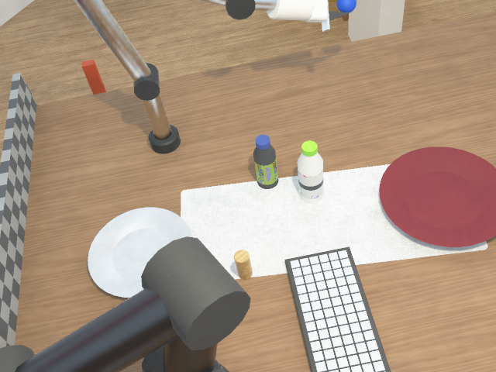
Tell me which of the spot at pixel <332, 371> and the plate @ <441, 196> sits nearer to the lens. the spot at pixel <332, 371>
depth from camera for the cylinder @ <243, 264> 108 centimetres
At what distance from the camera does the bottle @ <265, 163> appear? 120 centimetres
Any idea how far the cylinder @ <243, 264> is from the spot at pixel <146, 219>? 27 centimetres
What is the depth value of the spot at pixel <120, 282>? 114 centimetres
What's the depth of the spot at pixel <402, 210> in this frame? 118 centimetres
